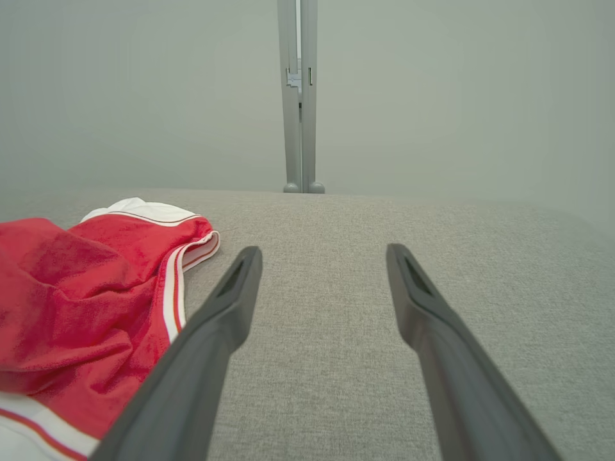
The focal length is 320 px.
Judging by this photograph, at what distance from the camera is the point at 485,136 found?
28.28 inches

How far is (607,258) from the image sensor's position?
33.3 centimetres

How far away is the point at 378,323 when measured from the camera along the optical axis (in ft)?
0.817

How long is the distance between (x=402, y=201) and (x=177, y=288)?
0.310 meters

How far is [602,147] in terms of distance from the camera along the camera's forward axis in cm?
72.8

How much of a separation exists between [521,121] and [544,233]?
0.459 m

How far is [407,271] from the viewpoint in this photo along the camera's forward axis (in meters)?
0.095

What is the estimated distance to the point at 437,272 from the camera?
30.1 cm

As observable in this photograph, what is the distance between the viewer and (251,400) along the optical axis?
19.8cm

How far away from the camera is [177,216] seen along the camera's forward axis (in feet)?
1.019

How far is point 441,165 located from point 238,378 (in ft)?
2.333

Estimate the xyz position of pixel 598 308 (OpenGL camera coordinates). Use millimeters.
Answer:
(257, -70, -268)

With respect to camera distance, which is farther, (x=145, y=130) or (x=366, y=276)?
(x=145, y=130)

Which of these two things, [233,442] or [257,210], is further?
[257,210]

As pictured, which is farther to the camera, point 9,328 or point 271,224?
point 271,224

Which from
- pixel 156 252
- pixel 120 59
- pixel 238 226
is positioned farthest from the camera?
pixel 120 59

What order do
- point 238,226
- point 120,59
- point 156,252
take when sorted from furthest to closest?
point 120,59, point 238,226, point 156,252

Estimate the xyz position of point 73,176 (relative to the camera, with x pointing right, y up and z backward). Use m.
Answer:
(-0.587, 0.136, -0.785)

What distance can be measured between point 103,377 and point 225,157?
0.646 meters

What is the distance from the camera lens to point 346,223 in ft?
1.232

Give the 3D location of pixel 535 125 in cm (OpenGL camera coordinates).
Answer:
(52.3, 24.1, -70.4)

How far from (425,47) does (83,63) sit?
71.5 centimetres

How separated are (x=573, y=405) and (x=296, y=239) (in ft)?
0.849
